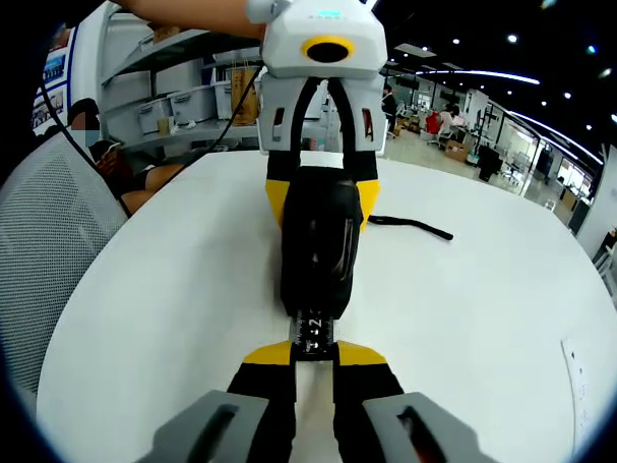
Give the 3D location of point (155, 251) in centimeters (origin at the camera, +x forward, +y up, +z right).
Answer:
(18.6, -2.0, -16.4)

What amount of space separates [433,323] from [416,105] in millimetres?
6218

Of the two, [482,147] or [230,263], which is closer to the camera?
[230,263]

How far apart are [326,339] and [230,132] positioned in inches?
36.72

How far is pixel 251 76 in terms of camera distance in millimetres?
742

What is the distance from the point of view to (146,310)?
13.2 cm

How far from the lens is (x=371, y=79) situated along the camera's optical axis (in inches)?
4.80

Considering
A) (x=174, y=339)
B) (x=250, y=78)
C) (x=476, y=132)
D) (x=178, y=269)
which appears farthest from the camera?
(x=476, y=132)

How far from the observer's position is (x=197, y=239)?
204mm

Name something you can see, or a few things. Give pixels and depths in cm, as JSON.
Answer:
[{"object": "case", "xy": [316, 244], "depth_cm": 11.0}]

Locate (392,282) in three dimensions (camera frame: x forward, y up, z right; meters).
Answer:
(0.170, -0.043, 0.072)

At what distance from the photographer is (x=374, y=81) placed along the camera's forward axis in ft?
0.405

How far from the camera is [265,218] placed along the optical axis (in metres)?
0.236

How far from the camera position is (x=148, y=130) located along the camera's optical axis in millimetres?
1016

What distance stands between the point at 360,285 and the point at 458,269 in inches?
4.55

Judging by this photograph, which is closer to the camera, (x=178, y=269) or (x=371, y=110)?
(x=371, y=110)

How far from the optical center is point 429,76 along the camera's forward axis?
3958 millimetres

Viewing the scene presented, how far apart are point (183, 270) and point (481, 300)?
0.282 metres
